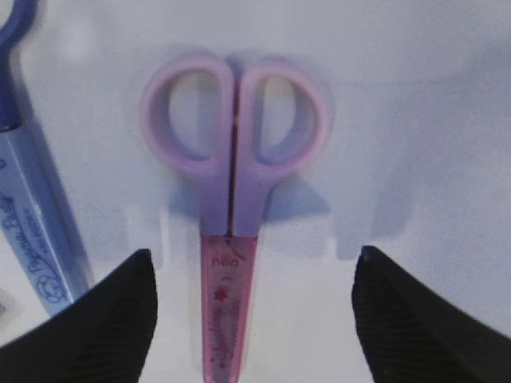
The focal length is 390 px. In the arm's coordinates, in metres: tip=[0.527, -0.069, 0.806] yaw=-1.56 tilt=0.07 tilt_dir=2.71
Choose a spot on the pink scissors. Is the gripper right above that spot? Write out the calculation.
Pink scissors: pixel (232, 240)
Going straight down, the gripper lands at: (253, 248)
Offset right in the image ≈ -0.007 m
Offset up in the image ≈ 0.003 m
Image right, in the arm's axes = (cos(yaw), sin(yaw)) = (cos(-1.56), sin(-1.56)) = (0.011, -1.000)
Image up, in the arm's axes = (-sin(yaw), cos(yaw)) = (1.000, 0.011)
Move = offset right × image right + offset up × image up = -0.007 × (0.011, -1.000) + 0.003 × (1.000, 0.011) = (0.003, 0.007) m
Target = tip + move = (0.527, -0.069) + (0.003, 0.007) = (0.530, -0.062) m
Length of the move = √(0.003² + 0.007²) = 0.008 m
Lined up (within 0.02 m)? 0.008 < 0.02, so yes
